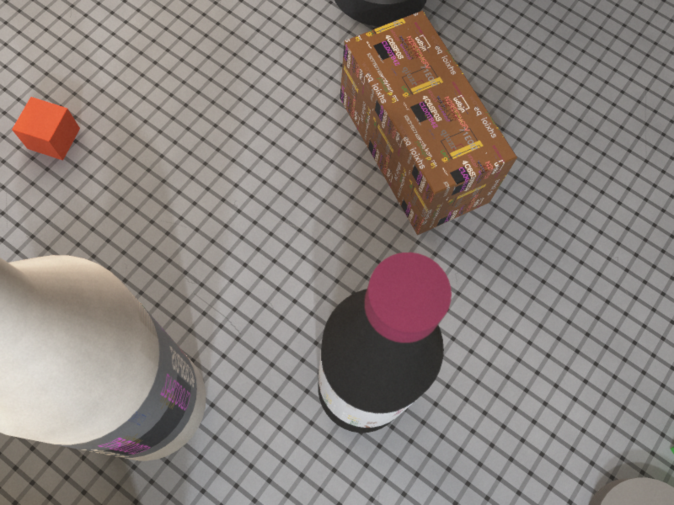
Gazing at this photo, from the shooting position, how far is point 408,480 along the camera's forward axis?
43.7cm

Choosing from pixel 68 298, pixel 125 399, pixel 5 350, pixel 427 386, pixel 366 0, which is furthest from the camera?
pixel 366 0

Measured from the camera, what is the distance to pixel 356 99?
49.4cm

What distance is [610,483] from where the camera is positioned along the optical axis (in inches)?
17.20

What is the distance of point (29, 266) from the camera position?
0.786 ft

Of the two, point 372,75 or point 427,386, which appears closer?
point 427,386

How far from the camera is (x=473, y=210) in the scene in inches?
19.88

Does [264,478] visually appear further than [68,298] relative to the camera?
Yes

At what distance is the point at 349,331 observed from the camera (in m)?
0.295

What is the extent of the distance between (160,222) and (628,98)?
0.387m

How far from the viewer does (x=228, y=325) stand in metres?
0.467

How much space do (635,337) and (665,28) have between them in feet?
0.912

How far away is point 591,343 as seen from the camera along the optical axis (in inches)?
18.64

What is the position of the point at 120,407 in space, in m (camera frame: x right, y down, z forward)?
(-0.090, 0.065, 0.279)

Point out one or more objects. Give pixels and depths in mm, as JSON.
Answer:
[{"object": "block", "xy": [46, 128], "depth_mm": 481}]

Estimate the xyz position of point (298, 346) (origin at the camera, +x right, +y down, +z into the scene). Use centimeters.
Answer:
(-2.7, 6.5, 46.4)

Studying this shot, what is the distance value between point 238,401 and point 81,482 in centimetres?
11.1

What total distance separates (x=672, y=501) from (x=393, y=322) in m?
0.298
